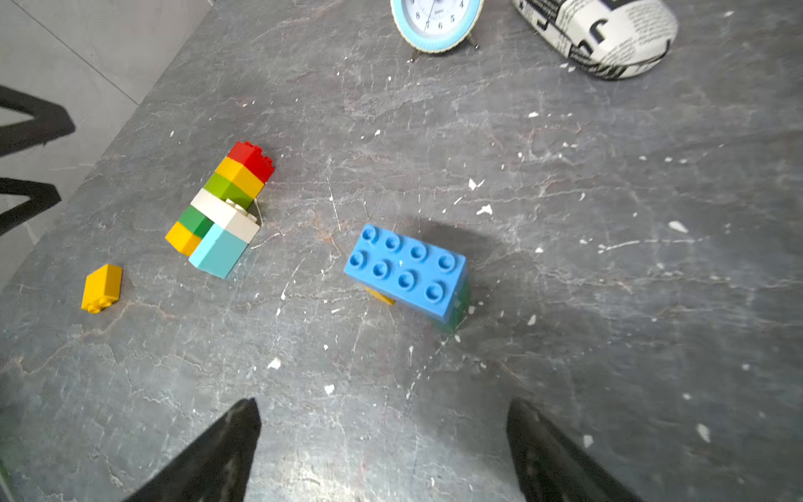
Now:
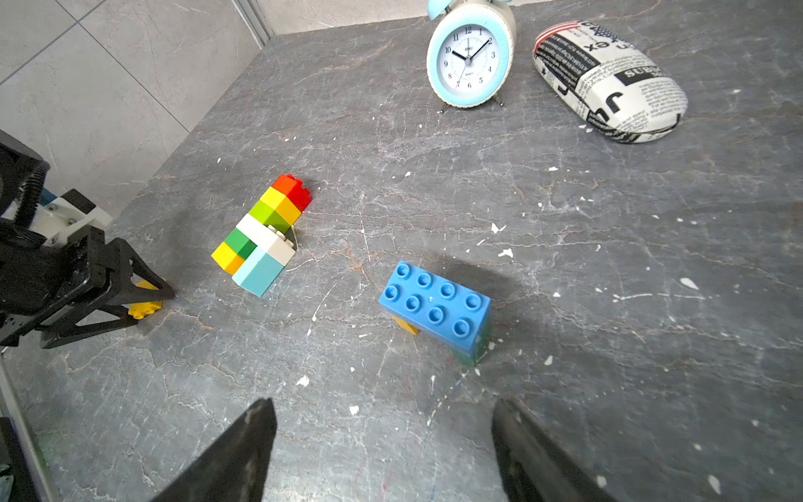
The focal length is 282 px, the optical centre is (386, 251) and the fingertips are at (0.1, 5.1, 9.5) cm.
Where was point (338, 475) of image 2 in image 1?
[315, 458]
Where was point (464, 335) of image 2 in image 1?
[438, 300]
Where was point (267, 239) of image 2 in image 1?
[225, 214]
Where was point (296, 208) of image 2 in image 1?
[258, 179]
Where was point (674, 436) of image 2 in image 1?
[662, 387]
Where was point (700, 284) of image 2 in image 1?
[689, 227]
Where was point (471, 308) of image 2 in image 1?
[444, 270]
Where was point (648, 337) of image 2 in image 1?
[635, 287]
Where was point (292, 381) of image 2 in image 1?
[263, 365]
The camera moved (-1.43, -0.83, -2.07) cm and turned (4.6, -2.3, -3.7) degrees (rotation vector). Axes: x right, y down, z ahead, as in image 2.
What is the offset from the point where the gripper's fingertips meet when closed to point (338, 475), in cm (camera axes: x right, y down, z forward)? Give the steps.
Match in image 1: (315, 458)
Lens distortion: small
Corrected for the turn = (315, 458) rotated by (-4.6, 2.3, 3.7) degrees = (308, 487)
Parallax in x = 308 − 338 = -30 px
Pixels from centre = 308 − 386 = -78 px
Depth = (focal length × move right − pixels from centre × move ahead) ÷ parallax = (282 × (-1.43) − (-78) × (-2.07)) ÷ (-30) = (-403.26 − 161.46) ÷ (-30) = -564.72 ÷ (-30) = 18.8 cm
Right of the camera ≈ -3.2 cm
Down from the camera ≈ 14.0 cm
From the fingertips = (right, down, depth) − fingertips = (-3.2, 14.0, 18.8) − (0.1, 5.1, 9.5) = (-3.3, 8.9, 9.3) cm
If I closed now, would that point be between the fingertips? no
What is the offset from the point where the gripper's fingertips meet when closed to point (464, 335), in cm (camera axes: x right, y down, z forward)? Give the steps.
Match in image 1: (438, 300)
Lens distortion: small
Corrected for the turn = (438, 300) rotated by (-4.6, 2.3, 3.7) degrees = (447, 328)
Parallax in x = 447 − 464 = -17 px
Pixels from centre = 447 − 386 = 61 px
Depth = (focal length × move right − pixels from centre × move ahead) ÷ parallax = (282 × (-1.43) − 61 × (-2.07)) ÷ (-17) = (-403.26 − (-126.27)) ÷ (-17) = -276.99 ÷ (-17) = 16.3 cm
Right of the camera ≈ 4.5 cm
Down from the camera ≈ 4.6 cm
From the fingertips = (right, down, depth) − fingertips = (4.5, 4.6, 16.3) − (0.1, 5.1, 9.5) = (4.4, -0.5, 6.8) cm
If I closed now, would that point be between the fingertips? no
